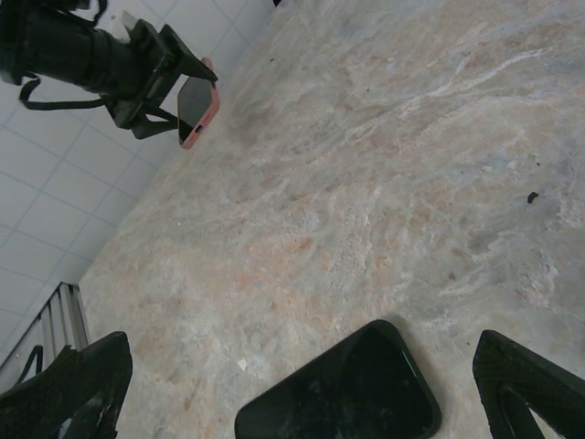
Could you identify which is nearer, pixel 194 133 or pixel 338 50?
pixel 194 133

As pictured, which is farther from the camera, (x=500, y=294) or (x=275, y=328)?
(x=275, y=328)

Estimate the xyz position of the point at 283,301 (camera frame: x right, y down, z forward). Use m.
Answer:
(-0.011, 0.071, 0.313)

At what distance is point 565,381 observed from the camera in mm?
65

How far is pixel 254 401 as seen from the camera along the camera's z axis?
0.889ft

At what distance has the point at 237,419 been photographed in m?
0.273

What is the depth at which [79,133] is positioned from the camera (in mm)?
592

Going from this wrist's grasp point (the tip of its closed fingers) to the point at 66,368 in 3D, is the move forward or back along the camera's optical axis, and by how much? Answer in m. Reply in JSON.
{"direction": "back", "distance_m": 0.023}

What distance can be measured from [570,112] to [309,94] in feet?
0.909

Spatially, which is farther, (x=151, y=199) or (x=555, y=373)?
(x=151, y=199)

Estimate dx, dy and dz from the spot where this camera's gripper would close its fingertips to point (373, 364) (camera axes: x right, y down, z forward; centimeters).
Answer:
(4.8, 5.8, 13.4)

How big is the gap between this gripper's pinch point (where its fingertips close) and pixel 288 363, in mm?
202

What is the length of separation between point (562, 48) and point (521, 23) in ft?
0.168

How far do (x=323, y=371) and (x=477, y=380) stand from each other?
0.170 metres

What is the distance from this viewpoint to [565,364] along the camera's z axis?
0.180 metres

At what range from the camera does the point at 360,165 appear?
1.090 feet

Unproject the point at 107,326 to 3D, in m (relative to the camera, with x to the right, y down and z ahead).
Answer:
(-0.258, 0.146, 0.485)

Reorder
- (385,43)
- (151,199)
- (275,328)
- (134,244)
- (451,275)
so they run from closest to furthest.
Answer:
(451,275)
(275,328)
(385,43)
(134,244)
(151,199)

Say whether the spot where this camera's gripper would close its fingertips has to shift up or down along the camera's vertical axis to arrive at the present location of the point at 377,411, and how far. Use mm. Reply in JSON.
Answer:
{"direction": "down", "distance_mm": 81}

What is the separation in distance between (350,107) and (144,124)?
0.769 feet

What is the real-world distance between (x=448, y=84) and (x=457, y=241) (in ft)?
0.500

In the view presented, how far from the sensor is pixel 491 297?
0.214m

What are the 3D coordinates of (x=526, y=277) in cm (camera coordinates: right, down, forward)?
(13.5, 3.4, 20.8)

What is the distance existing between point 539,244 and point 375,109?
201mm

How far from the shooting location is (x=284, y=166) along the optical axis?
0.403 m

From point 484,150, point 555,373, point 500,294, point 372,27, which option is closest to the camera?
point 555,373

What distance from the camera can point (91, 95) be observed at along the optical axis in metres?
0.583
